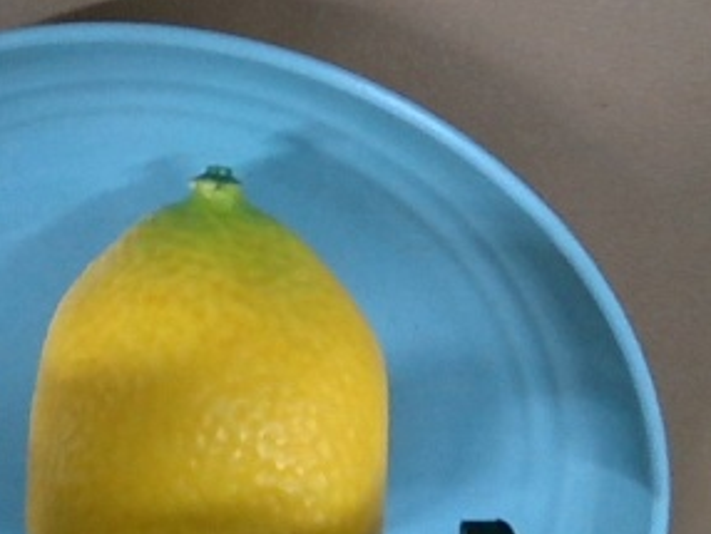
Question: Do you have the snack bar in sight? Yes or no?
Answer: no

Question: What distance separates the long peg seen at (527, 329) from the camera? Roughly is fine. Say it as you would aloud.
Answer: not in view

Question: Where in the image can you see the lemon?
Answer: (205, 445)

